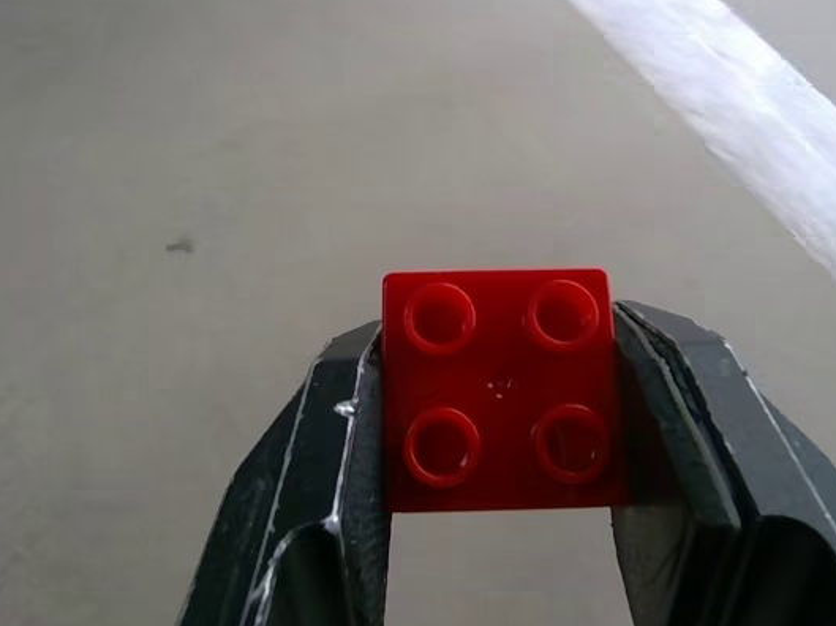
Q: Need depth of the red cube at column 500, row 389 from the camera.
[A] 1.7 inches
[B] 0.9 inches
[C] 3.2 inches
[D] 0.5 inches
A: C
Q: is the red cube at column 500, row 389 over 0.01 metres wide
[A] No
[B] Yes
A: B
